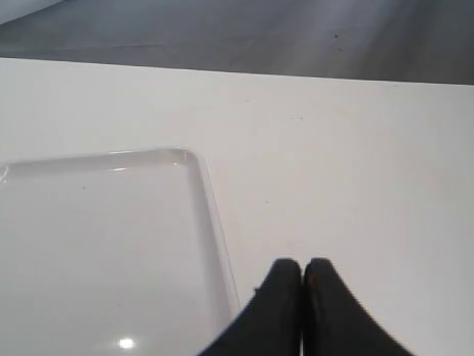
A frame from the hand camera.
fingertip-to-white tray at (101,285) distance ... 0.273 m
